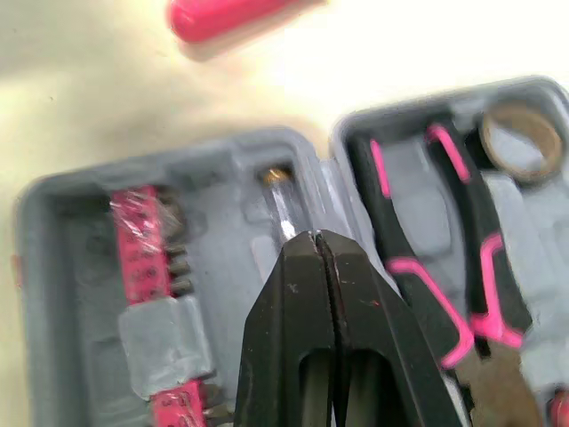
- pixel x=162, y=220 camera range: 5.4 inches.
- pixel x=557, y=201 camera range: 6.2 inches.
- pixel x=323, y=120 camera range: 6.7 inches.
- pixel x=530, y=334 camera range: 5.5 inches.
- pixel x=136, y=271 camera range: 5.2 inches.
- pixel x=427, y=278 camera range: 5.4 inches.
